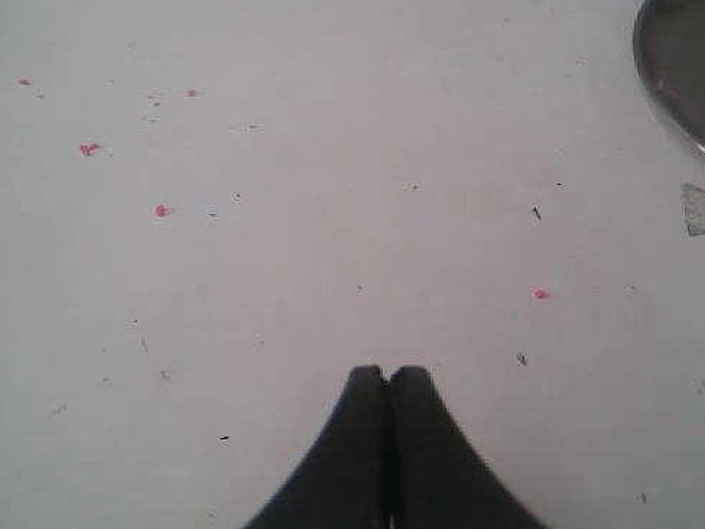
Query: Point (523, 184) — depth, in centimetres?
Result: 31.2 centimetres.
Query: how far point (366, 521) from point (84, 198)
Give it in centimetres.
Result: 27.9 centimetres.
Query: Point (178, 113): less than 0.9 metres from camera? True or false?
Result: True.
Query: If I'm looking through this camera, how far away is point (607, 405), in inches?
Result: 9.4 inches.
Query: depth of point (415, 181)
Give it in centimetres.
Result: 31.7 centimetres.
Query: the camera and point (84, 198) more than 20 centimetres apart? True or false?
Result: True.
